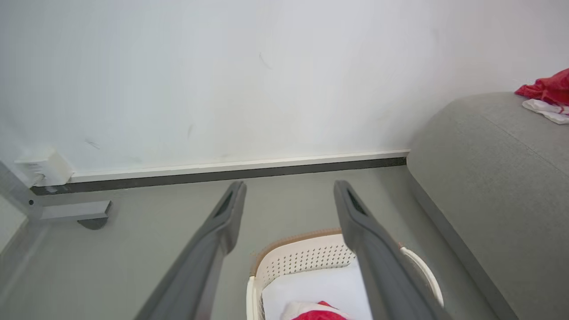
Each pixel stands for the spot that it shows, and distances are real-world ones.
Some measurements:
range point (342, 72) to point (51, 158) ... 80 centimeters.
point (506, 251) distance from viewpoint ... 38 centimeters.
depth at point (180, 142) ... 61 centimeters.
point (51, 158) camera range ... 55 centimeters.
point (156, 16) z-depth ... 42 centimeters.
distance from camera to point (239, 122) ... 60 centimeters.
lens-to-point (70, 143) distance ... 56 centimeters.
